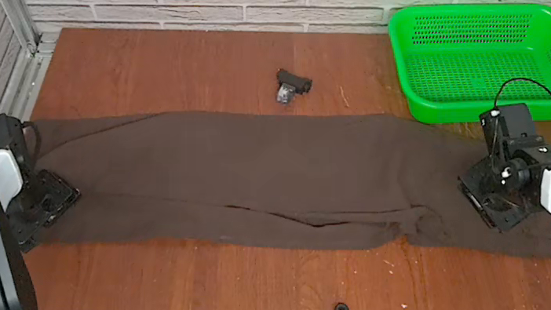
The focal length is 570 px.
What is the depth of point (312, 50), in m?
1.242
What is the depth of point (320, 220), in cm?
94.9
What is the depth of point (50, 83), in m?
1.166
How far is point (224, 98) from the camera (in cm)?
114.3
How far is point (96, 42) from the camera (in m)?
1.237
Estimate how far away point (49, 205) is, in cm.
84.1
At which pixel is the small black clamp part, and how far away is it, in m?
(288, 85), 1.138 m
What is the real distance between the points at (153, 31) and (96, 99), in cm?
21.3
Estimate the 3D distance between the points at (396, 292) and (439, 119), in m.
0.358
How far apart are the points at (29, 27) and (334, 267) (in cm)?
82.0
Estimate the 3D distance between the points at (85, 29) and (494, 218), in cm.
91.9
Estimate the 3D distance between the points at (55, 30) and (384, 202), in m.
0.801
